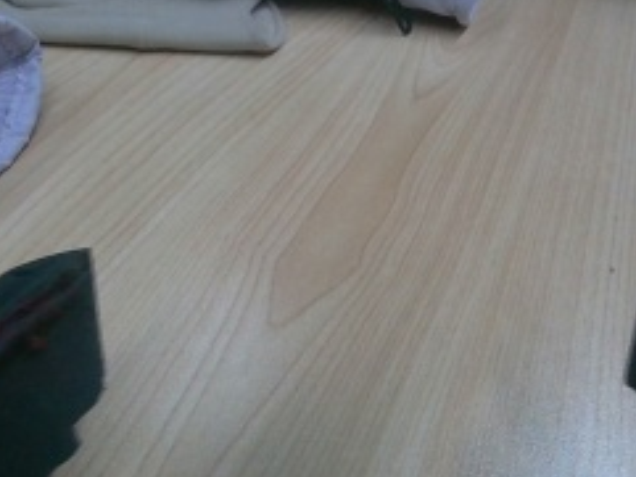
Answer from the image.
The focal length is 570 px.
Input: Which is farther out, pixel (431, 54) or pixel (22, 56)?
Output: pixel (431, 54)
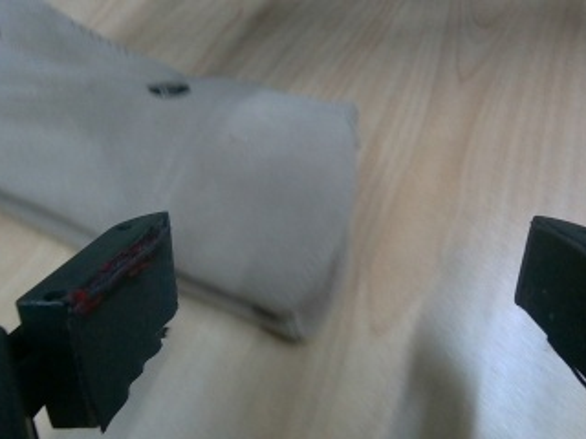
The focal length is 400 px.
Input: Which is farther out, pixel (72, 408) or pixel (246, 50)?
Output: pixel (246, 50)
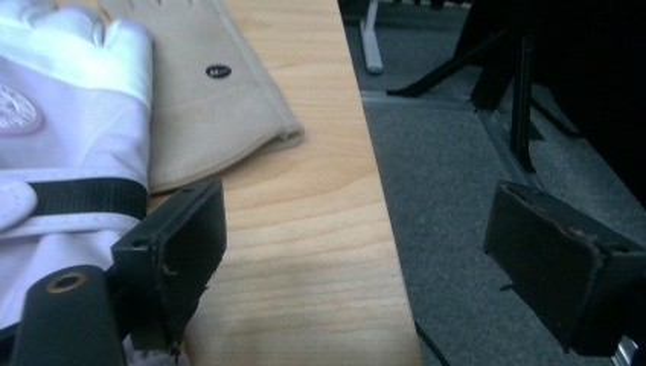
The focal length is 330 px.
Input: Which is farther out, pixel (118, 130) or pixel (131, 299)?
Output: pixel (118, 130)
